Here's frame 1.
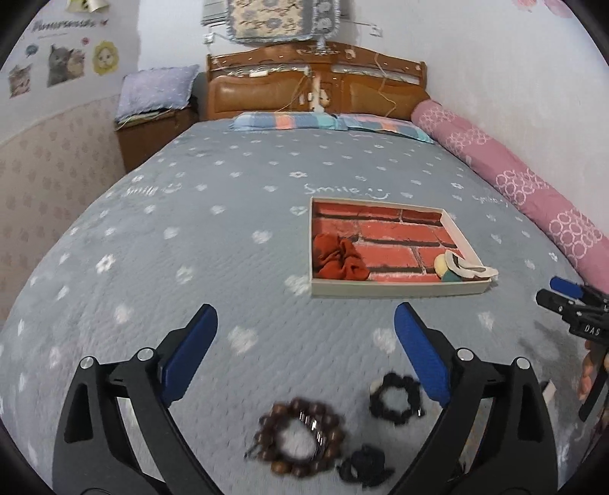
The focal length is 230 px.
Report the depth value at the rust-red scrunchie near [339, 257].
35.7 centimetres
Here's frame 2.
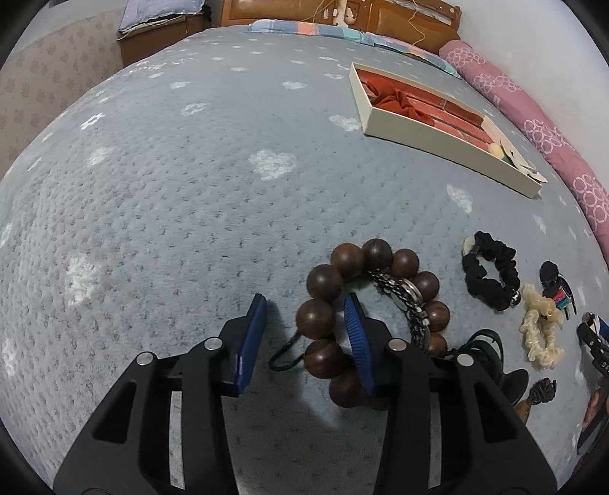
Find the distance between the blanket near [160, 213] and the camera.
14.3 centimetres
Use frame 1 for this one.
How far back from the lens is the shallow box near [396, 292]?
32.9 centimetres
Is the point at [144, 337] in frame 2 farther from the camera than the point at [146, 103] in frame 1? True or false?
false
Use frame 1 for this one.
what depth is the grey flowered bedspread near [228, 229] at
46.4 centimetres
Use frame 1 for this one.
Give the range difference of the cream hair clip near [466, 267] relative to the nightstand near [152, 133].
-97.4 centimetres
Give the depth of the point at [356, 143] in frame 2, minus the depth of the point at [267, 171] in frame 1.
-49.5 centimetres
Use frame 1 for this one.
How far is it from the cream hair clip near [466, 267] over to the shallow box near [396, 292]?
15.8 centimetres
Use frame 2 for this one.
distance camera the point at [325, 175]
18.6 centimetres
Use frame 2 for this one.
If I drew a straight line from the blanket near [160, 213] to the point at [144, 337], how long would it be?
8.6 centimetres
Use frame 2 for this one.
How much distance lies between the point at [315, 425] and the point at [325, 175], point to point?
17.3 centimetres
